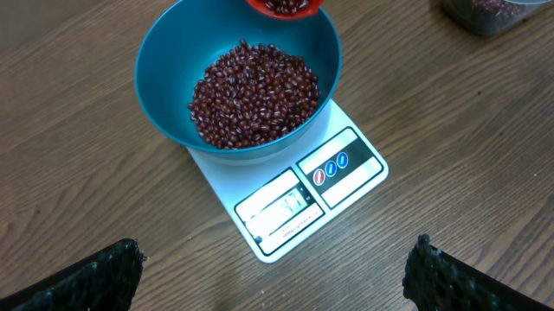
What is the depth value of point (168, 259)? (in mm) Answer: 273 mm
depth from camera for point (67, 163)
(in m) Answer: 0.319 m
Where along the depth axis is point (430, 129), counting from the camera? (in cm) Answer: 29.7 cm
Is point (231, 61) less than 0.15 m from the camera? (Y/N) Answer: N
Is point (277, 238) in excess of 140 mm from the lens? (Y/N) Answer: Y
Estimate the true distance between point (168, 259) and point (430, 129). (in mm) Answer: 300 mm
